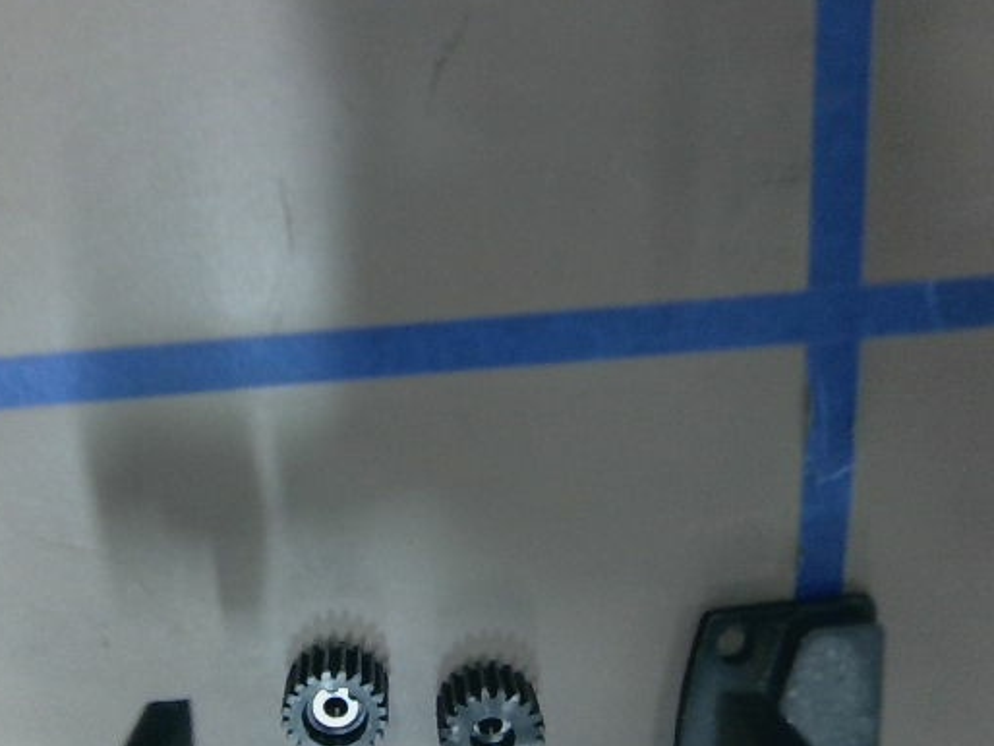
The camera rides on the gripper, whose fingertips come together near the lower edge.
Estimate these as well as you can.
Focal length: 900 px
Compared with the jaws, is the small dark toothed bearing gear @ (333, 712) on the left or the right? Reply in plain English.
Should be left.
